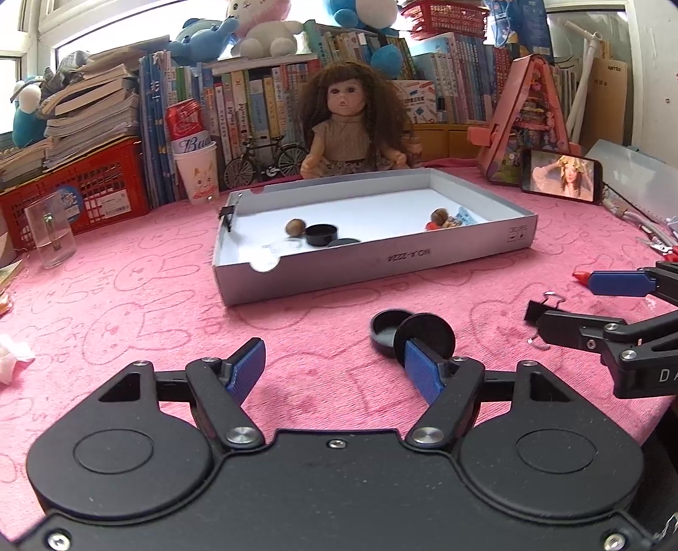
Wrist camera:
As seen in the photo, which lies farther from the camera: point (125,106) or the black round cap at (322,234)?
Point (125,106)

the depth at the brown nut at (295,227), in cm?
About 33 centimeters

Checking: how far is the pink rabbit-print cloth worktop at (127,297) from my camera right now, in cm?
About 25 centimeters

